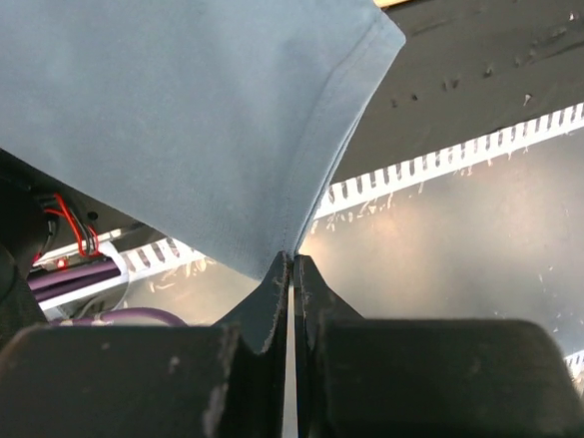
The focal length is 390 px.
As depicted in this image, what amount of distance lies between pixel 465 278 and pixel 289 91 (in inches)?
10.11

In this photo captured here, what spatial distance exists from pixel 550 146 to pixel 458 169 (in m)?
0.087

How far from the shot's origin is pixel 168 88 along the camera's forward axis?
0.747ft

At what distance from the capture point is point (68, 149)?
0.233 metres

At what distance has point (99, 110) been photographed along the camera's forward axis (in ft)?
0.742

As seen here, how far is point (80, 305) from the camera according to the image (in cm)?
28.8

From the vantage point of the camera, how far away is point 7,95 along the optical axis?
8.37 inches

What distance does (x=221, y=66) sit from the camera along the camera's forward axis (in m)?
0.227

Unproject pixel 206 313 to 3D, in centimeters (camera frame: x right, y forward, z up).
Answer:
(-6.8, 31.5, -7.6)

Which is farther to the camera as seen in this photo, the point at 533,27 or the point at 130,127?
the point at 533,27

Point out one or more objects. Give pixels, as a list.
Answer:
- hem (326, 126)

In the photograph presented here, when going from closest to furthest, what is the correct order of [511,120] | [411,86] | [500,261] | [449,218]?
[411,86], [511,120], [449,218], [500,261]

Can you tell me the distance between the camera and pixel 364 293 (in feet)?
1.143

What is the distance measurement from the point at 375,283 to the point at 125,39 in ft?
0.862

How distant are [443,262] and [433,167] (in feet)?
0.334

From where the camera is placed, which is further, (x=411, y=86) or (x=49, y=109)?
(x=411, y=86)

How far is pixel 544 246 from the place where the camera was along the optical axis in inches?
14.93

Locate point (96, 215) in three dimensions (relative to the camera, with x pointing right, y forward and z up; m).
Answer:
(-0.127, 0.256, 0.003)
